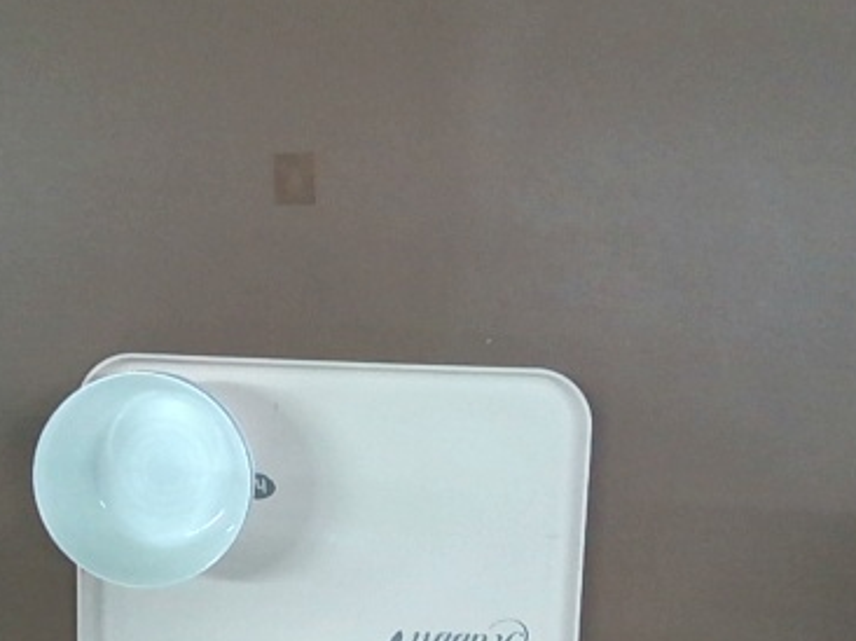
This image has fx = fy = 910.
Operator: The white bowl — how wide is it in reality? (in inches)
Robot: Looks like 4.7in.
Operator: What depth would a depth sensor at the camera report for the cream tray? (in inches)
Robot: Maybe 22.0in.
